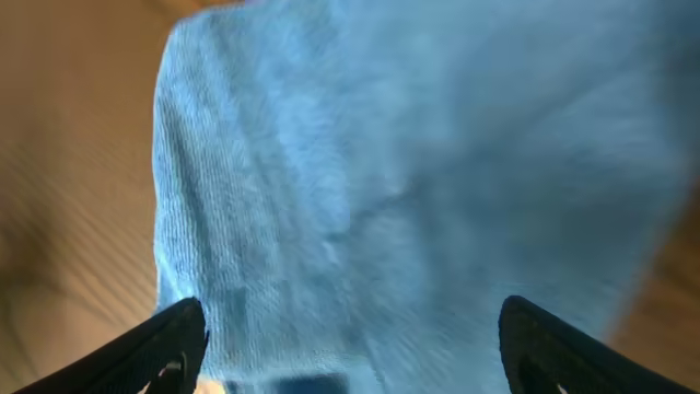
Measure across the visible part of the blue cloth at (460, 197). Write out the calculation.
Real size ≈ 26.4 cm
Edges: (158, 197), (685, 197)
Size in the image = 685 − 158 = 527 px
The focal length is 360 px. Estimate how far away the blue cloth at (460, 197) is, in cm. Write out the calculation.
Distance = focal length × real size ÷ size in the image = 360 × 26.4 ÷ 527 = 18.0 cm
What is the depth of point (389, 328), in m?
0.183
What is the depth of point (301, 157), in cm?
19.4
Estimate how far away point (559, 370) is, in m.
0.072
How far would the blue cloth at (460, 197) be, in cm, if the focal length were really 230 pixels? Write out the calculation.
Distance = focal length × real size ÷ size in the image = 230 × 26.4 ÷ 527 = 11.5 cm
